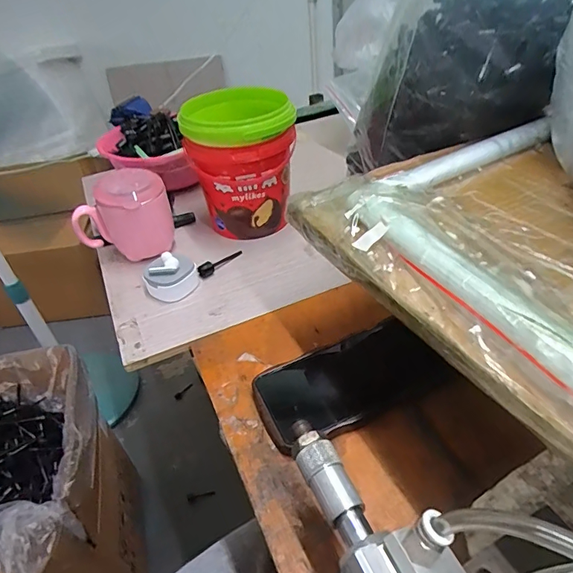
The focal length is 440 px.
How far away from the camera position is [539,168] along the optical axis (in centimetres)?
35.9

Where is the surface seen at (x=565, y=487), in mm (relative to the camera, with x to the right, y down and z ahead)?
(154, 111, 242)

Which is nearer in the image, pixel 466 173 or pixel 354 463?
pixel 354 463

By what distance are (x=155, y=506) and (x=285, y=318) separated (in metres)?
0.88

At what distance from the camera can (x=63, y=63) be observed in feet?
4.99

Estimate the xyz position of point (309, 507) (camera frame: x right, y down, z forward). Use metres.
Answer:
(0.016, 0.148, 0.296)

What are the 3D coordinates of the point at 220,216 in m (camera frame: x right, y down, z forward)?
(-0.083, -0.089, 0.555)

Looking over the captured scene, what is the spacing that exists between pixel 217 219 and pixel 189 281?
10.9 cm

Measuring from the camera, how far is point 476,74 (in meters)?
0.38

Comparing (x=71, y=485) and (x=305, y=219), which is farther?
(x=71, y=485)

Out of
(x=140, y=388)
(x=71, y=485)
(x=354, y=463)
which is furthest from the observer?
(x=140, y=388)

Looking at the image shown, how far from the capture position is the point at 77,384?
2.517ft

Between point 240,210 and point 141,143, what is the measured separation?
0.800ft

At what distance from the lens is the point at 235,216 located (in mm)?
552

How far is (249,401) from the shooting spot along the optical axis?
37.1 centimetres

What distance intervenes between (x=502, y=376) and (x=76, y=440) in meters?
0.66

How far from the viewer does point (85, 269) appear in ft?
4.86

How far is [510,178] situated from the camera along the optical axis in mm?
351

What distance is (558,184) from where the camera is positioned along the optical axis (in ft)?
1.10

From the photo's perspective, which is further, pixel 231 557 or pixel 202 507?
pixel 202 507

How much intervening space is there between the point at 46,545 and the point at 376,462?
492 millimetres

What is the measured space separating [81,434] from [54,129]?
1.14 m

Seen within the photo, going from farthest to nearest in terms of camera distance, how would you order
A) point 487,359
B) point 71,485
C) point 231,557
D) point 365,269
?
1. point 71,485
2. point 231,557
3. point 365,269
4. point 487,359
